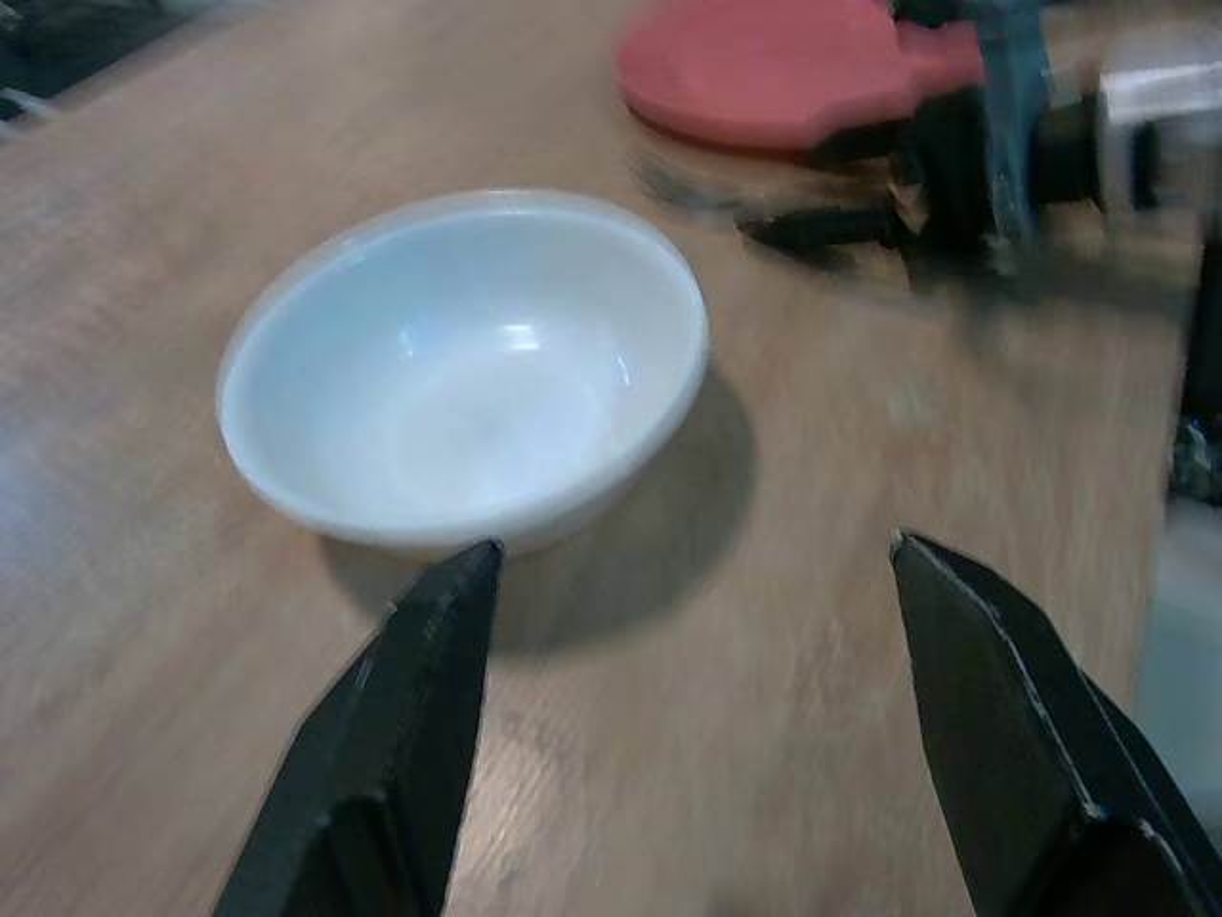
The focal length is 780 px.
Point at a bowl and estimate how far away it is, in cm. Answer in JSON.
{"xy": [461, 373], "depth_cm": 29.4}
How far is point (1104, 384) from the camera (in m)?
0.27
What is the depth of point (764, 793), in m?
0.19
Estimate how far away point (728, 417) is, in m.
0.27
